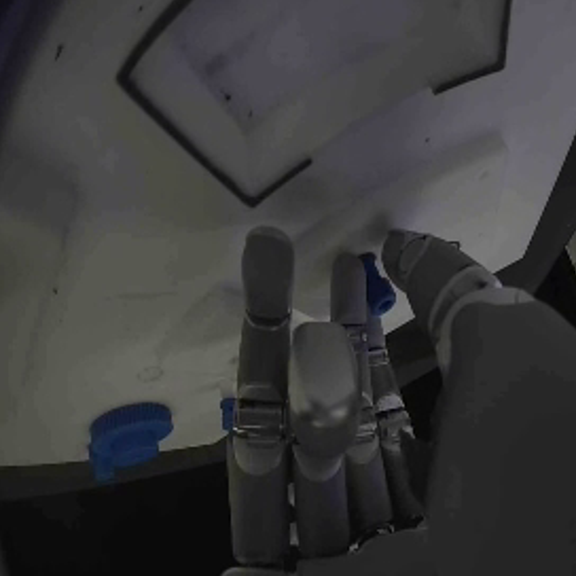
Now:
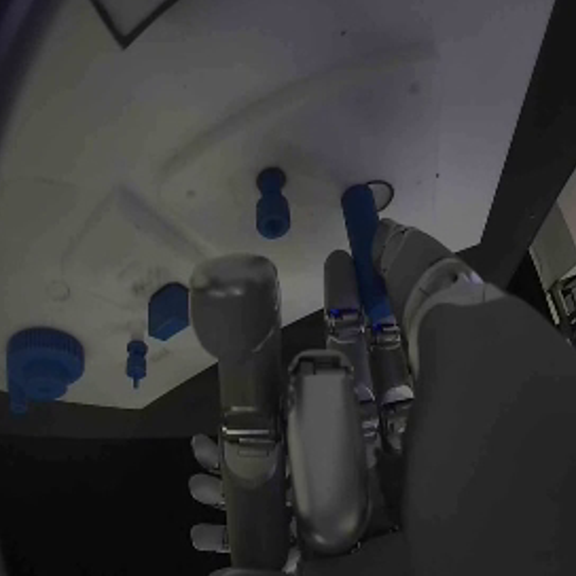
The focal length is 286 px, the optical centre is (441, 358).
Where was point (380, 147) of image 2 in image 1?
[451, 219]
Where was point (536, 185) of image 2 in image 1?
[574, 204]
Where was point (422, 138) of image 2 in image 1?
[485, 205]
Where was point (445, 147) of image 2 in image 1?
[501, 202]
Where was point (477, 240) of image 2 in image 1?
[520, 257]
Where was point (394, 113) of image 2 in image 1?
[466, 194]
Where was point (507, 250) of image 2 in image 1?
[544, 257]
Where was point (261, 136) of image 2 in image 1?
[355, 234]
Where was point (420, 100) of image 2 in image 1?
[487, 181]
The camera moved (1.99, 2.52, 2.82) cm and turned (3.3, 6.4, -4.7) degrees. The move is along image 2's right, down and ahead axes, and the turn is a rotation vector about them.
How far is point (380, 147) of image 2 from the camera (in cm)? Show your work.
Match in image 1: (451, 219)
Lens distortion: too large to triangulate
Depth ≈ 10.7 cm
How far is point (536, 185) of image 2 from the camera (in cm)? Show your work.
Match in image 1: (574, 204)
Lens distortion: too large to triangulate
Depth ≈ 19.5 cm
